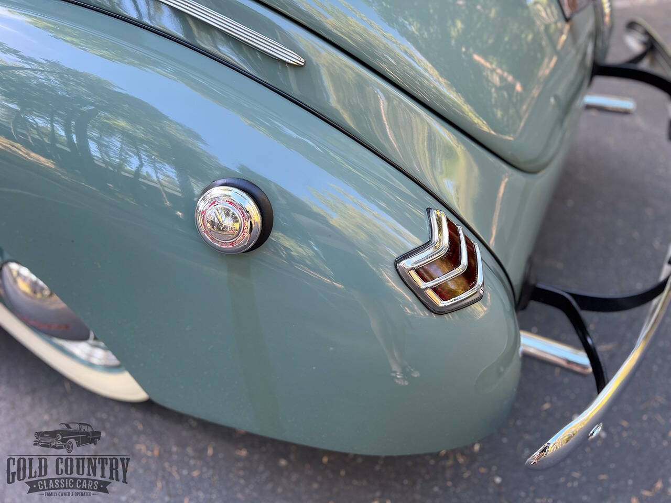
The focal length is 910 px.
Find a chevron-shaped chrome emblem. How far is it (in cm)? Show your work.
Location: (444, 267)
Endpoints: (433, 209), (451, 311)
Size in the image = √((451 − 433)² + (311 − 209)²) = 104 px
Actual size ≈ 11.7 cm
Distance = focal length × actual size / size in the image = 910 × 11.7 / 104 = 102.4 cm
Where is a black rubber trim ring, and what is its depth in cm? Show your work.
Location: (257, 199)
Endpoints: (230, 178), (271, 230)
Size in the image = √((271 − 230)² + (230 − 178)²) = 66 px
Actual size ≈ 7.2 cm
Distance = focal length × actual size / size in the image = 910 × 7.2 / 66 = 99.3 cm
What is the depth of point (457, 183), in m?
1.10
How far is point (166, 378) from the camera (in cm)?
115.6
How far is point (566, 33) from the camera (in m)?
1.32
